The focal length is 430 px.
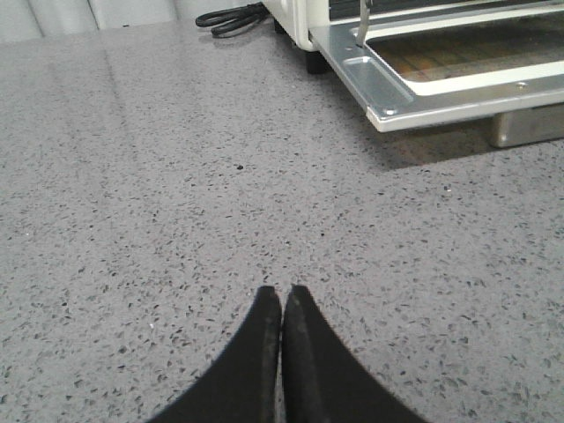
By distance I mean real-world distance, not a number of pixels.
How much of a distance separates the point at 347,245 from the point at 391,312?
40 mm

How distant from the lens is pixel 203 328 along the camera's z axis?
167 millimetres

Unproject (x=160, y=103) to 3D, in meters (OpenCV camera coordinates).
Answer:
(-0.100, -0.074, 0.356)

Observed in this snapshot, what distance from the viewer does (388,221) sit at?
0.207 meters

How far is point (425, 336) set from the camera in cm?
15.5

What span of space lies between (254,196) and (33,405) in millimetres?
131

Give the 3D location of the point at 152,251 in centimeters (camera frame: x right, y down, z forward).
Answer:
(-6.2, 2.7, 20.6)

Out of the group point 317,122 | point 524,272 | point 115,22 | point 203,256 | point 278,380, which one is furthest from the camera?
point 115,22

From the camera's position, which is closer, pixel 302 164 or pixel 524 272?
pixel 524 272

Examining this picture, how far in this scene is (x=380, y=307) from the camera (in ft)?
0.548

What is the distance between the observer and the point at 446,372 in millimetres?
144

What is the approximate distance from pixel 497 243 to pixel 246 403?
0.158m

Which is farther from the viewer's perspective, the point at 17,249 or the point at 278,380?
the point at 17,249

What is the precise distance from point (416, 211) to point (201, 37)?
39.1cm

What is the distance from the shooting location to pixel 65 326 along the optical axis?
17.5 cm

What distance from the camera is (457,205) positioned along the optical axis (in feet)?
0.696

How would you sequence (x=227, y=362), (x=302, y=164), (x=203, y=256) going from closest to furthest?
(x=227, y=362) → (x=203, y=256) → (x=302, y=164)

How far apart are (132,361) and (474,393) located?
4.57 inches

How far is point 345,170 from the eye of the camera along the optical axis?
0.247 metres

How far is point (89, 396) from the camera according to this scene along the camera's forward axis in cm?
14.9

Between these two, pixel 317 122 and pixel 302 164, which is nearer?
pixel 302 164

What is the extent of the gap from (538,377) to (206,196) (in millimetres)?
169

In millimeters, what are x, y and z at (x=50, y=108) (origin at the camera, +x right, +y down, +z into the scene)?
(-195, -71, 368)
